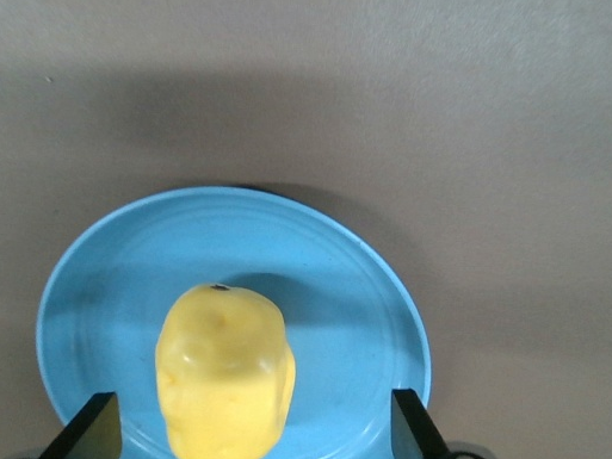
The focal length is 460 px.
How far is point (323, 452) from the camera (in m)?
0.260
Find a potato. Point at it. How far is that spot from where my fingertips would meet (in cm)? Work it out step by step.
Where the fingertips would meet: at (256, 403), depth ≈ 16.4 cm
Potato: at (224, 377), depth ≈ 19.8 cm
Ahead = object depth − fingertip depth = 19.8 − 16.4 = 3.4 cm
Right of the fingertips ≈ -1.6 cm
Down from the fingertips ≈ 0.1 cm
Distance = √(ahead² + right² + down²) = √(3.4² + (-1.6)² + 0.1²) = 3.8 cm
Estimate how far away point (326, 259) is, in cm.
22.3
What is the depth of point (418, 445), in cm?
11.8
